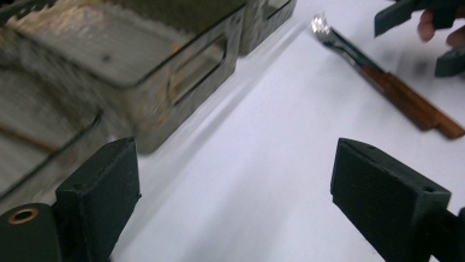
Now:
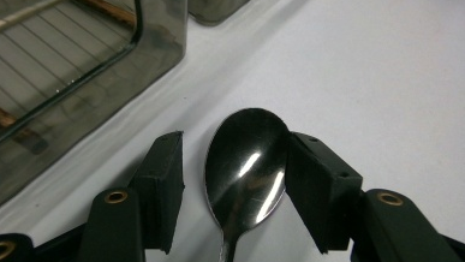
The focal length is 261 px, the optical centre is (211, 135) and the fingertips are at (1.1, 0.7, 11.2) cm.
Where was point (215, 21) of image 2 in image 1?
[149, 152]
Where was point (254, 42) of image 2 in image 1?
[179, 165]
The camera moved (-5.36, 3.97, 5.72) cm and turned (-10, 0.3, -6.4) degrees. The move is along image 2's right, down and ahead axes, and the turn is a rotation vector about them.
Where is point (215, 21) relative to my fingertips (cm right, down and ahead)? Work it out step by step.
In image 1: (149, 152)
Lens distortion: small
With the camera's turn undone = (149, 152) rotated by (10, -0.3, 6.4) degrees = (148, 99)
Shift in y = 99 - 21 = 78 px
Pixels from centre = 99 - 135 = -36 px
Depth = (focal length * move down - pixels from centre * move ahead) / shift = (261 * 3.97 - (-36) * 5.72) / 78 = (1036.17 - (-205.92)) / 78 = 1242.09 / 78 = 15.9 cm
Right of the camera = (x - centre x) * depth / focal length = (215 - 211) * 15.9 / 261 = 0.2 cm
Down from the camera = (y - centre y) * depth / focal length = (21 - 135) * 15.9 / 261 = -6.9 cm
From the fingertips = (right, down, depth) - fingertips = (0.2, -6.9, 15.9) - (1.1, 0.7, 11.2) = (-0.9, -7.6, 4.7) cm
Between the fingers? no
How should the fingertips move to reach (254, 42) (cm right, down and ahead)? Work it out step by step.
In image 1: (179, 165)
Lens distortion: small
With the camera's turn undone = (179, 165) rotated by (10, -0.3, 6.4) degrees = (177, 116)
Shift in x = 177 - 254 = -77 px
Pixels from centre = 177 - 211 = -34 px
Depth = (focal length * move right - pixels from centre * move ahead) / shift = (261 * (-5.36) - (-34) * 5.72) / (-77) = (-1398.96 - (-194.48)) / (-77) = -1204.48 / (-77) = 15.6 cm
Right of the camera = (x - centre x) * depth / focal length = (254 - 211) * 15.6 / 261 = 2.6 cm
Down from the camera = (y - centre y) * depth / focal length = (42 - 135) * 15.6 / 261 = -5.6 cm
From the fingertips = (right, down, depth) - fingertips = (2.6, -5.6, 15.6) - (1.1, 0.7, 11.2) = (1.5, -6.3, 4.4) cm
Between the fingers? no
